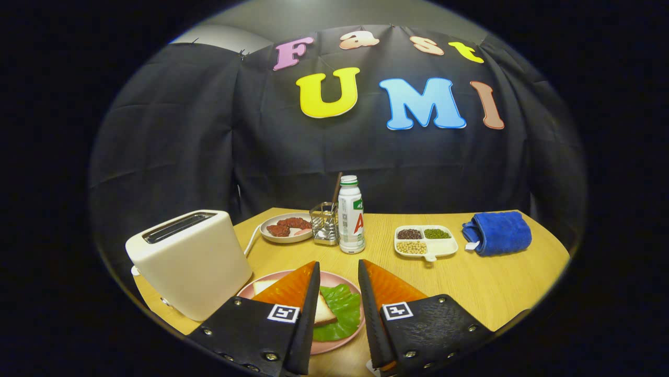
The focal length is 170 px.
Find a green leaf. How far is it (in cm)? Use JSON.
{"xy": [341, 310], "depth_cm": 20.5}
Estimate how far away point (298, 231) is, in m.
0.545
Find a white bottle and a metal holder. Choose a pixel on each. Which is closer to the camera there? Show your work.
White bottle: pixel (350, 214), depth ≈ 38.1 cm
Metal holder: pixel (324, 224), depth ≈ 46.6 cm
Compare the depths: 38.1 < 46.6
Answer: white bottle
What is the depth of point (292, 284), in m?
0.099
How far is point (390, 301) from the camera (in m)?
0.073
